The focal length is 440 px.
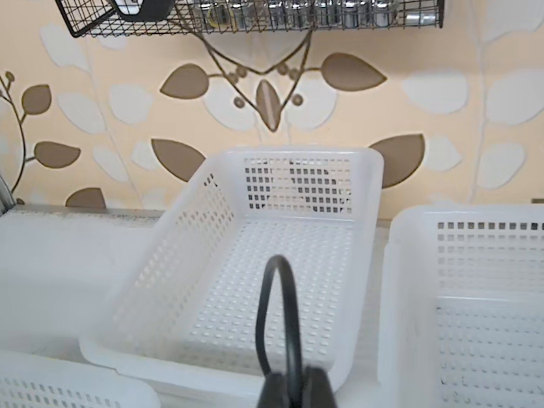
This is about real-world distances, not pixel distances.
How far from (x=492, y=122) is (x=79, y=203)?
72.7cm

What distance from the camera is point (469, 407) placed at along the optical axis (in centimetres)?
42.2

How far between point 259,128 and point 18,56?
40.9cm

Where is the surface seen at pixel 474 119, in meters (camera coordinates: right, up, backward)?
(0.261, 0.103, -0.540)

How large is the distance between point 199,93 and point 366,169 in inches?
10.42

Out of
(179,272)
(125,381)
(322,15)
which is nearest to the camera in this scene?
(322,15)

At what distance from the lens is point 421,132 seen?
1.871 feet

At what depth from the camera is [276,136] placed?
25.26 inches

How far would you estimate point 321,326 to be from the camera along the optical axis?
519 millimetres

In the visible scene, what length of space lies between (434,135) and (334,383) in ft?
1.136

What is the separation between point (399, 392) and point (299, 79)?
0.379 m

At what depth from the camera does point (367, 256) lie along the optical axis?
446 mm

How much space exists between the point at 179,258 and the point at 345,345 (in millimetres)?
264

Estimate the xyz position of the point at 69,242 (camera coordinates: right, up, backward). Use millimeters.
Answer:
(-331, -54, -755)

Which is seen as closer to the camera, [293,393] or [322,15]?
[293,393]

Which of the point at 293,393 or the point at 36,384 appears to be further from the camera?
the point at 36,384

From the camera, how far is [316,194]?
0.652 meters

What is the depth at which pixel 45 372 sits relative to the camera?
42.2 centimetres

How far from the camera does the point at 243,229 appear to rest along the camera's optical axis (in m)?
0.681

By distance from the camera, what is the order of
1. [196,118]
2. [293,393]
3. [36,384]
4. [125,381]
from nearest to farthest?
[293,393]
[125,381]
[36,384]
[196,118]

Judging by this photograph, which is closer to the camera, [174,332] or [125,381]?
[125,381]

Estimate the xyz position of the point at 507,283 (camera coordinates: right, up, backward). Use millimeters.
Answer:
(262, -80, -485)

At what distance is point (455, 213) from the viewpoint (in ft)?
1.552
